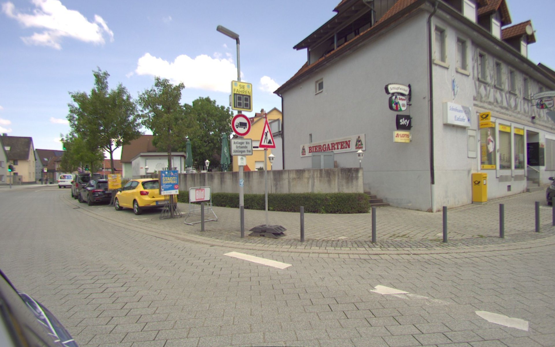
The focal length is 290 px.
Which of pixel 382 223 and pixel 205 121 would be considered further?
pixel 205 121

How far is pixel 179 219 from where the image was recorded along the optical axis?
10.5 metres

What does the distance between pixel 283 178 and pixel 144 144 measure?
53.9 meters

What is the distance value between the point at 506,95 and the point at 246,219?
15.4 m

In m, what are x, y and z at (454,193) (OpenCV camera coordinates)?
(7.17, 0.80, 11.42)

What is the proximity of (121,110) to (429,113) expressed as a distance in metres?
14.2

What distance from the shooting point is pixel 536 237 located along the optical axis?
6.38 metres

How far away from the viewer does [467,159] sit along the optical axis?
12.1 metres

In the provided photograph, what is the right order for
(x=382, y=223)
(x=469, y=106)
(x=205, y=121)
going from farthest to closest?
1. (x=205, y=121)
2. (x=469, y=106)
3. (x=382, y=223)

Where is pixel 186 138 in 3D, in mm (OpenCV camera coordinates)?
(-3243, -1222, 10827)

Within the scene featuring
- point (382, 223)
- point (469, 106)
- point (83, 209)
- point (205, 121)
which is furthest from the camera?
point (205, 121)

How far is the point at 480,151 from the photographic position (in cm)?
1285

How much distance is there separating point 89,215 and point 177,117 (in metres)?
6.42

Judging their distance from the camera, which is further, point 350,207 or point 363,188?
point 363,188

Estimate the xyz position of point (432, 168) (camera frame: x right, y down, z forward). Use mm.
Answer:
(5825, -155, 10518)

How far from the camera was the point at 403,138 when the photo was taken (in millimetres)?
10861

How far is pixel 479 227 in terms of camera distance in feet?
25.1

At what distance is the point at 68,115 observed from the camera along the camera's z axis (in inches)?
585

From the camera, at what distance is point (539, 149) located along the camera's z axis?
59.3 ft

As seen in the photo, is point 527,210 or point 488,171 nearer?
point 527,210

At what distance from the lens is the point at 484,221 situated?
28.5 ft

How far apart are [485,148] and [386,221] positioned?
8175mm

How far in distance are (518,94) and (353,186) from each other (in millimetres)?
12470
